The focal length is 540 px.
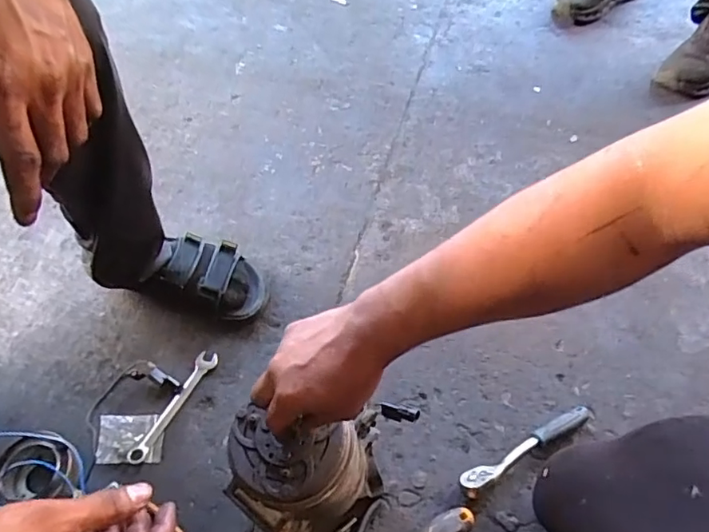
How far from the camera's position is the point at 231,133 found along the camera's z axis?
102.7 cm

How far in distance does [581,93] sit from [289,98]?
1.972 ft

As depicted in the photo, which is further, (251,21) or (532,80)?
(251,21)

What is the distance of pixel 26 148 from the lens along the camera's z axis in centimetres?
31.2

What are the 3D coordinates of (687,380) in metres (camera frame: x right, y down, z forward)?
(0.470, 0.162, 0.761)

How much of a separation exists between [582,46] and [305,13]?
631mm

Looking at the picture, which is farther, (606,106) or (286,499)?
(606,106)

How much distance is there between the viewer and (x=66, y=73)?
0.318 metres

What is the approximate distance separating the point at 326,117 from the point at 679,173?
2.722ft

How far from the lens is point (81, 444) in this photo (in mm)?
675

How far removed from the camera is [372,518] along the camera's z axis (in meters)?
0.653

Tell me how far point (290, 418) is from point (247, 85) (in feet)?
2.774

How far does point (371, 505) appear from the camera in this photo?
659 millimetres

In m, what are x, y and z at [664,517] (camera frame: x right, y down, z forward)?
(0.277, 0.224, 0.480)

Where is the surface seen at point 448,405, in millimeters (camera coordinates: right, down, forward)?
(129, 191, 738)

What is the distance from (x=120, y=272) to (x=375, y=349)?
44.8 cm

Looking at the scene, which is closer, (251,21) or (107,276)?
(107,276)

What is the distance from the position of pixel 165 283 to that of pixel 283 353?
0.362m

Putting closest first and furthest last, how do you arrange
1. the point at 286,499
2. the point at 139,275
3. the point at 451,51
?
the point at 286,499
the point at 139,275
the point at 451,51

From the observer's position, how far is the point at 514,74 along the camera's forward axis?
45.45 inches

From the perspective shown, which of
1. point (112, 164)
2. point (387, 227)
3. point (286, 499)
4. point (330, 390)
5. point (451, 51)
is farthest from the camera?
point (451, 51)

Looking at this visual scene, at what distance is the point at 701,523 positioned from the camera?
459mm

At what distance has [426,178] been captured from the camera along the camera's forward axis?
977mm
